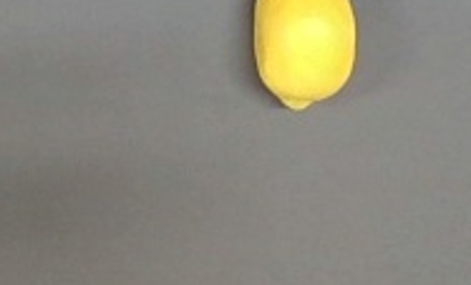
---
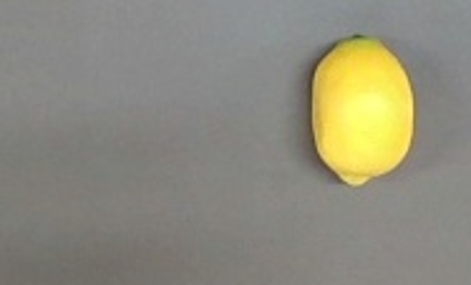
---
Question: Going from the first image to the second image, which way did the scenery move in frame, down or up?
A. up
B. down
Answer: B

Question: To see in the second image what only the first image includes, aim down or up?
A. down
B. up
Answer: A

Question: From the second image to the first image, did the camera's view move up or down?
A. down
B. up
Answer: A

